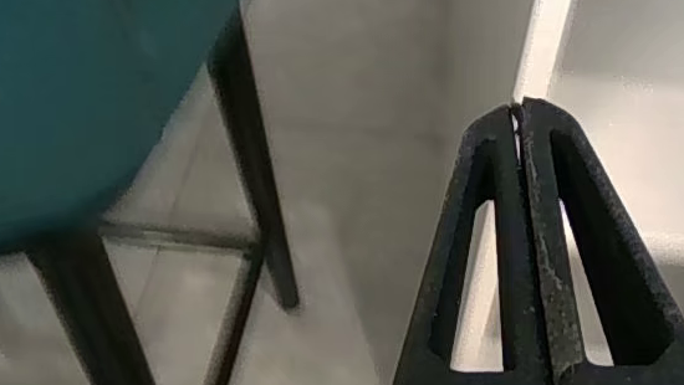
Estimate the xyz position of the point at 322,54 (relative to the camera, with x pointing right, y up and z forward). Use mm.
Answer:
(-29, 234, 1356)

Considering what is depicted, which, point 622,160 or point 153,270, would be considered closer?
point 622,160

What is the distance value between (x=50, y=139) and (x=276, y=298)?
0.680m

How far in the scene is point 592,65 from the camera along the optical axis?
0.625 m

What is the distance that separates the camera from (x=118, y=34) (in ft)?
1.171

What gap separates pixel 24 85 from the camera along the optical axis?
1.080ft

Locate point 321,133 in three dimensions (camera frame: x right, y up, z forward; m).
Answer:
(-0.028, 0.091, 1.228)

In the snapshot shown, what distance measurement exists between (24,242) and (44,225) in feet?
0.053

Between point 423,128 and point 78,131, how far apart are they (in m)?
0.907

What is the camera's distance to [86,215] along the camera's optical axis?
418 mm

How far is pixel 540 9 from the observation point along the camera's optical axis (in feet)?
1.249

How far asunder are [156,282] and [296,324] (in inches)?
7.31

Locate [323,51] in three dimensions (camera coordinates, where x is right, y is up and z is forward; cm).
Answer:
(-2.7, 24.0, 136.2)

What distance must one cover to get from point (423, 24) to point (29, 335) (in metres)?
0.814

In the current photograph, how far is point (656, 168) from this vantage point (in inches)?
21.35

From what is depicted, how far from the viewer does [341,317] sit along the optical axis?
1.000 m

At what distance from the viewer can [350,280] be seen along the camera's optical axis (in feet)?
3.411

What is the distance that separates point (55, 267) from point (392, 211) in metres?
0.690

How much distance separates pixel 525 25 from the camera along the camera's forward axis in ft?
1.354
